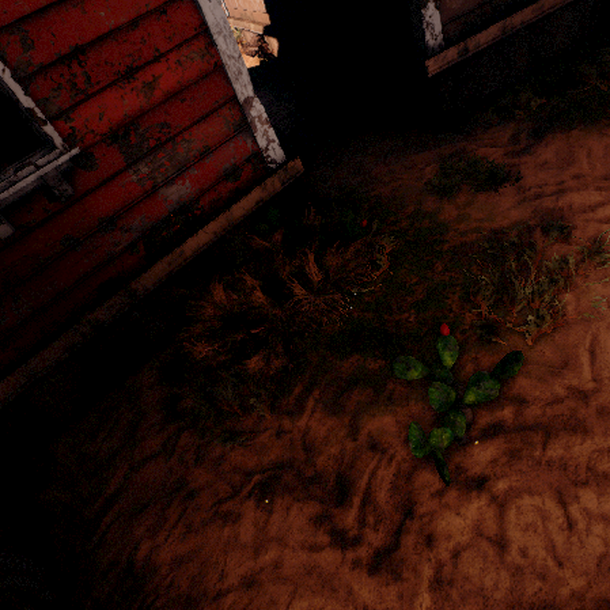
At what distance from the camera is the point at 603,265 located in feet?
8.56

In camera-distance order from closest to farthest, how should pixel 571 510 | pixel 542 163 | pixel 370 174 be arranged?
pixel 571 510 < pixel 542 163 < pixel 370 174

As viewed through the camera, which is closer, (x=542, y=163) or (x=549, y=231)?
(x=549, y=231)

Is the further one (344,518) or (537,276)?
(537,276)

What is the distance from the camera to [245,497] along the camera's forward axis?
236 cm

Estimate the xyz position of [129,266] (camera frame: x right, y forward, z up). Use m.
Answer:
(-1.23, 3.15, 0.26)

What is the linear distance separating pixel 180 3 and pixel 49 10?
76 centimetres

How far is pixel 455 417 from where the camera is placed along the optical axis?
81.1 inches

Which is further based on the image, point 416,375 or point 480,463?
point 416,375

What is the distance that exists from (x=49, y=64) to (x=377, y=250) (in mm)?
2349

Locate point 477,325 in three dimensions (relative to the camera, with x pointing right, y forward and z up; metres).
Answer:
(1.05, 2.58, -0.13)

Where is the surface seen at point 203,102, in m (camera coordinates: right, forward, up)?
(-0.70, 3.10, 1.39)

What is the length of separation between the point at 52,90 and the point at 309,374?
2215 mm

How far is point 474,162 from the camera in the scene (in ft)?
12.2

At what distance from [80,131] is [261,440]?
214cm

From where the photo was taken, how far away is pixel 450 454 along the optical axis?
214 centimetres

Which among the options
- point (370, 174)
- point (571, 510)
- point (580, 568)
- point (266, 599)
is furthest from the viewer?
point (370, 174)

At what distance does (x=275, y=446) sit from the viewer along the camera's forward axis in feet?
8.36

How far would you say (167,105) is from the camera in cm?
297

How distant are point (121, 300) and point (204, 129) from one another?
134 centimetres

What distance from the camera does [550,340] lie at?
238 cm

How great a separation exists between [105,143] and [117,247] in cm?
66

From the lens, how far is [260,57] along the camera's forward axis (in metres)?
8.93
